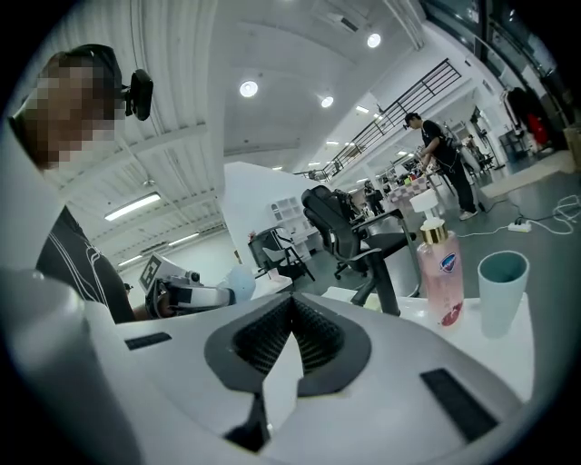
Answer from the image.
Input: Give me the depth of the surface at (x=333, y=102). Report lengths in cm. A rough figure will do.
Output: 463
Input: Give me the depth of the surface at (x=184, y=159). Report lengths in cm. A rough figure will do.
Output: 189
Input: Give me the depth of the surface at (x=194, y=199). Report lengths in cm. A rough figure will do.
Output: 307
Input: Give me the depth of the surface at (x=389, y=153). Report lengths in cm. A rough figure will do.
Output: 487
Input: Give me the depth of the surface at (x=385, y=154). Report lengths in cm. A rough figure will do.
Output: 500
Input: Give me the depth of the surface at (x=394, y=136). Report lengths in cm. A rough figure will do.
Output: 405
